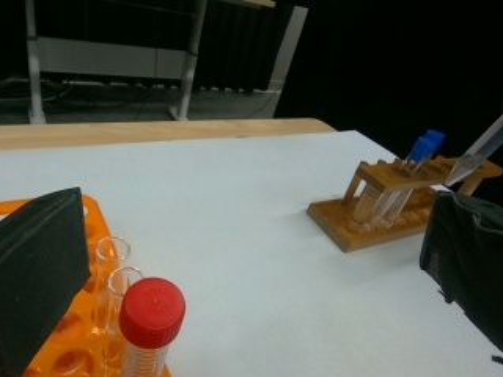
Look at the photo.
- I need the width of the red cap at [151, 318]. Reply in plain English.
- Just about 2.0 cm.
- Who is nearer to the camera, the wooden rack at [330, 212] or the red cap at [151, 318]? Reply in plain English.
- Pretty sure it's the red cap.
